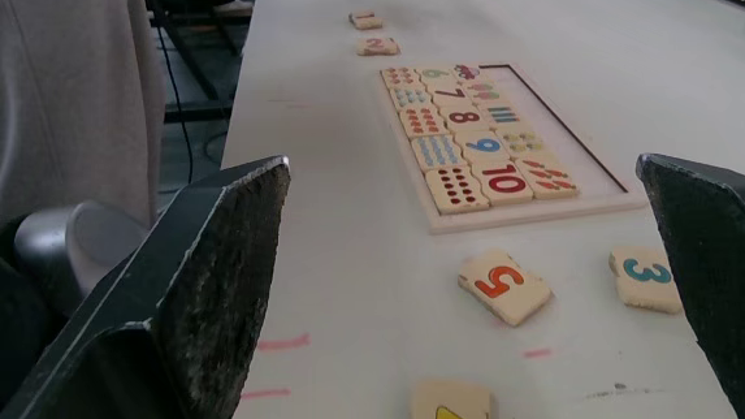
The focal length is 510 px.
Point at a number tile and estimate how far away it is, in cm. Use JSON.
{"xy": [507, 288], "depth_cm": 21.8}
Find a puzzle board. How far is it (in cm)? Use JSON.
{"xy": [512, 99], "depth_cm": 37.9}
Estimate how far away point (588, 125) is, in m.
0.352
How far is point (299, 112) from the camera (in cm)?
35.6
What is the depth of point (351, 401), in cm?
17.7
